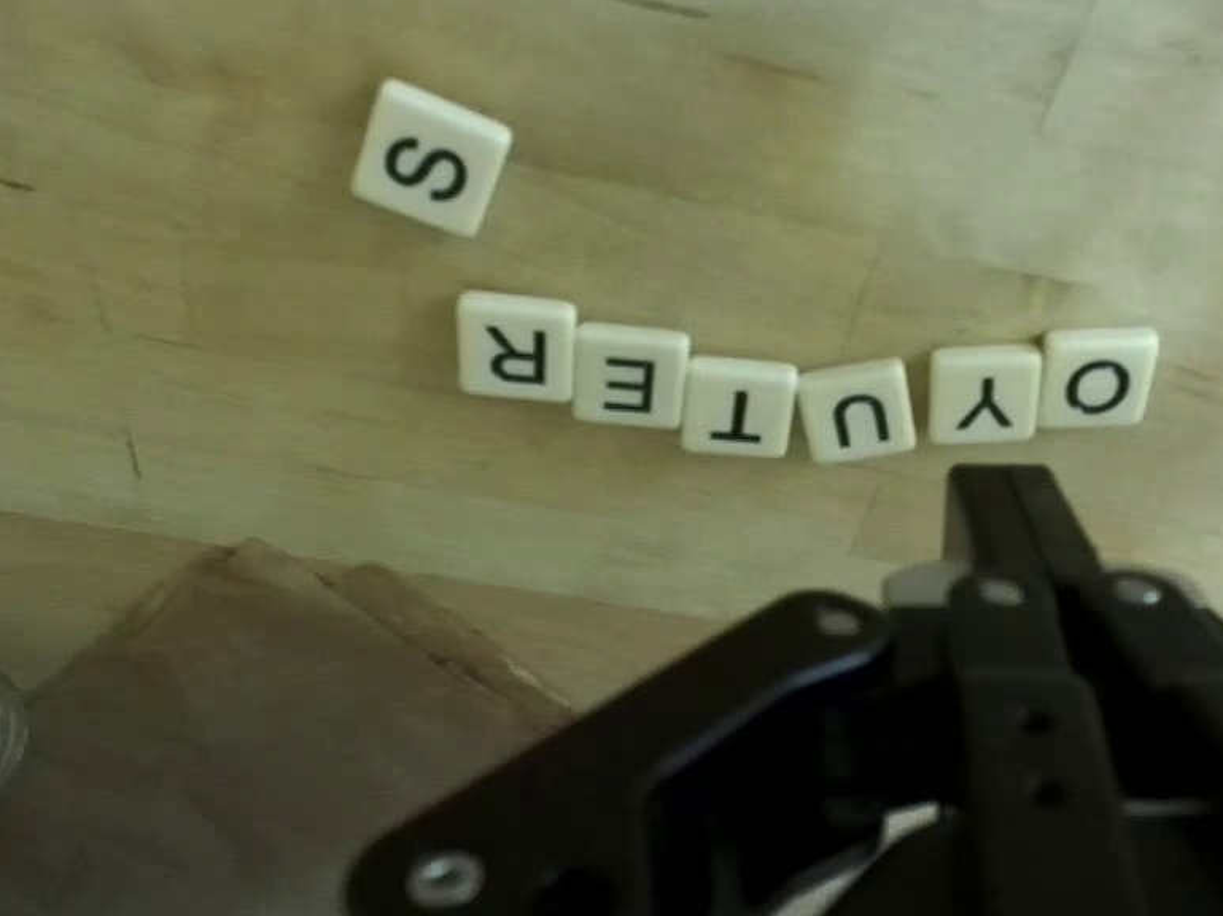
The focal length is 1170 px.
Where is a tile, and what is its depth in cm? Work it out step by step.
Pixel: (628, 372)
Edges: (578, 370), (680, 381)
Apparent size = √((680 - 578)² + (381 - 370)²) = 103 px
True size ≈ 1.7 cm
Distance from the camera = focal length × true size / apparent size = 1170 × 1.7 / 103 = 19.3 cm
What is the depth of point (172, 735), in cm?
25.4
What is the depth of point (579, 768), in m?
0.097
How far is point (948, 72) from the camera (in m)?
0.167
